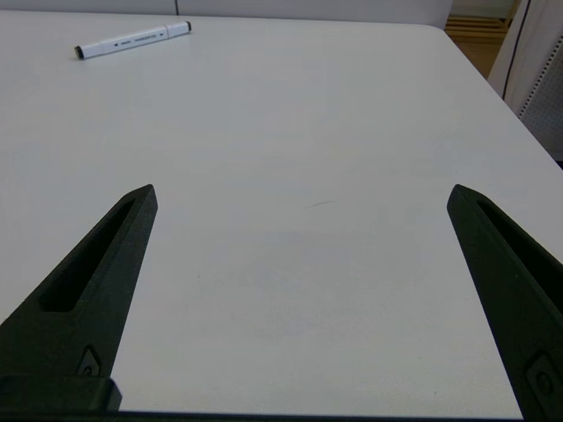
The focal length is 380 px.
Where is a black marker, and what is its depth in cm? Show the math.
Pixel: (132, 40)
Edge pixels: (77, 54), (190, 27)
Span in pixels = √((190 - 77)² + (54 - 27)²) = 116 px
Actual span ≈ 16.7 cm
Distance from the camera = focal length × actual span / span in pixels = 380 × 16.7 / 116 = 54.7 cm
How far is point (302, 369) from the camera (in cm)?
21.6
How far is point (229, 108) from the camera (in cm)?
42.5
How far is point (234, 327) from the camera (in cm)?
23.3
